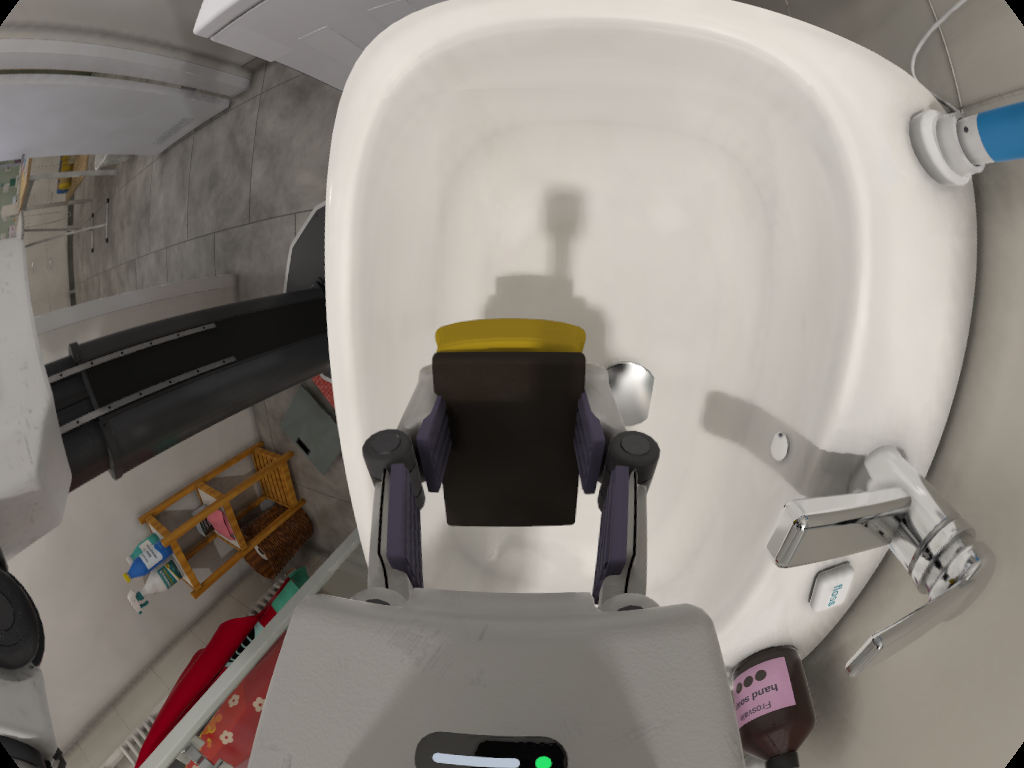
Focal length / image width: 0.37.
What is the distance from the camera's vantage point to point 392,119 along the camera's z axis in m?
0.197

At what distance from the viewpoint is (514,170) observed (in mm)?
262

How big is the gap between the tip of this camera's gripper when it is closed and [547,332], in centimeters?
3.1

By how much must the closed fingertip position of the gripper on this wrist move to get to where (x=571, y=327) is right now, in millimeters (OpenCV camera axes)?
(22, -31, 2)

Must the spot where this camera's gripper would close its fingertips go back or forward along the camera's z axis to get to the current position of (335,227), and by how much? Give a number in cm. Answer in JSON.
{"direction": "forward", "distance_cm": 7.8}

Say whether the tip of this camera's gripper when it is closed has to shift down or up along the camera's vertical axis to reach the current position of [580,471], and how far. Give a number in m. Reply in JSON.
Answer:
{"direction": "down", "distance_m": 0.019}

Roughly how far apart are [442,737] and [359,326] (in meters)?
0.246

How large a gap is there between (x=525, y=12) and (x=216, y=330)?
709 mm

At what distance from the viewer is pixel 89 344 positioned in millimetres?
314

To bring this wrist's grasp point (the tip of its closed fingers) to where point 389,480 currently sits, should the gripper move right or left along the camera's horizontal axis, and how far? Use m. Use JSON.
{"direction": "left", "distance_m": 0.032}

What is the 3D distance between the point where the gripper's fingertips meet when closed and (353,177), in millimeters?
187

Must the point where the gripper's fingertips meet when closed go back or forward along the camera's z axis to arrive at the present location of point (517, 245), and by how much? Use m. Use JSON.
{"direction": "forward", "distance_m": 0.158}

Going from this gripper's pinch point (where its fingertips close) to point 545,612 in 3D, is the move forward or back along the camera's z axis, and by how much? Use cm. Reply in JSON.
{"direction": "back", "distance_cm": 8.3}

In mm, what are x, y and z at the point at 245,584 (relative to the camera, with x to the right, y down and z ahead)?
(-1324, 996, 1355)

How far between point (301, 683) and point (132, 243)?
3.135 m

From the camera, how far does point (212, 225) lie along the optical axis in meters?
1.259

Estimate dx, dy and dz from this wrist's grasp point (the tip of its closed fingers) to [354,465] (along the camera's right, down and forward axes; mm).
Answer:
(-123, 54, 136)

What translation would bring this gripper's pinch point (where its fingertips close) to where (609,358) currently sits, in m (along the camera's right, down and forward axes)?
(0.082, -0.031, 0.174)

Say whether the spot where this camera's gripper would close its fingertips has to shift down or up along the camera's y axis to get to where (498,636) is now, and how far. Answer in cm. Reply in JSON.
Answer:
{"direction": "down", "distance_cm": 2.7}

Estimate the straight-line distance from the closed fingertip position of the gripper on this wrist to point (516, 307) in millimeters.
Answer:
191
